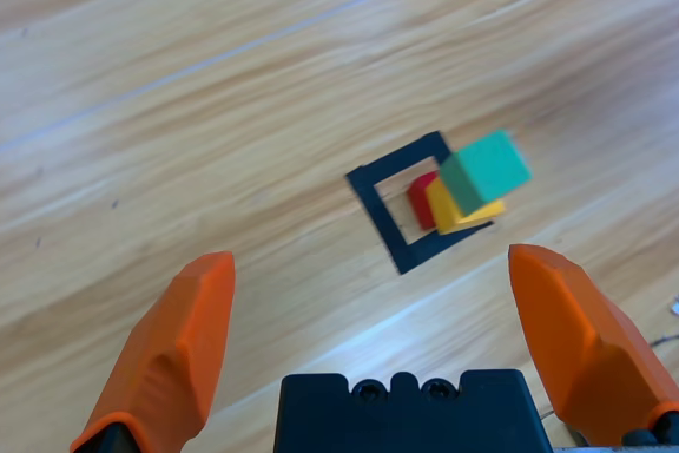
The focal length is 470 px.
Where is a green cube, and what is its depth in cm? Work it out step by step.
Position in the image: (482, 171)
Edge pixels: (449, 190), (518, 153)
Size in the image = √((518 - 449)² + (190 - 153)²) = 78 px
True size ≈ 5.2 cm
Depth = focal length × true size / size in the image = 470 × 5.2 / 78 = 31.3 cm
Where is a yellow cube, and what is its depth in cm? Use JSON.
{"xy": [448, 218], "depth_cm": 36.4}
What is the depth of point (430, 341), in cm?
39.6
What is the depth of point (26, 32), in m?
0.418
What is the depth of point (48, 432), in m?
0.352
